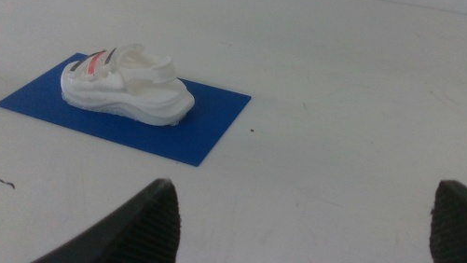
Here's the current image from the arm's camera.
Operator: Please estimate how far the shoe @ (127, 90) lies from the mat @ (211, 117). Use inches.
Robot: 2.8 inches.
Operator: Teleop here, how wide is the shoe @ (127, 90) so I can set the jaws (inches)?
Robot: 2.4 inches.
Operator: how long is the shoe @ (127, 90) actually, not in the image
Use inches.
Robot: 4.5 inches.
